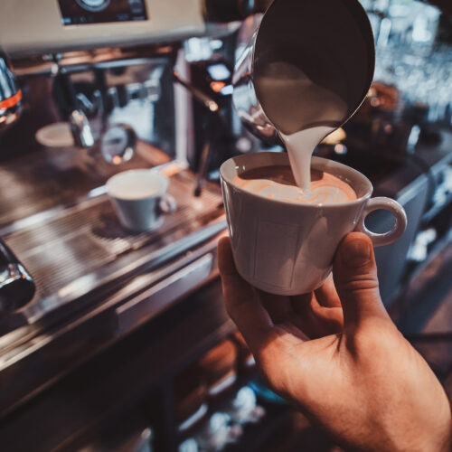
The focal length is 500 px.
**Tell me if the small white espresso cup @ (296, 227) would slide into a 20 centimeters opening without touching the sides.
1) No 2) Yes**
2) Yes

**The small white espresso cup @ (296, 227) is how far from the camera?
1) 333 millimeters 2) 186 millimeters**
1) 333 millimeters

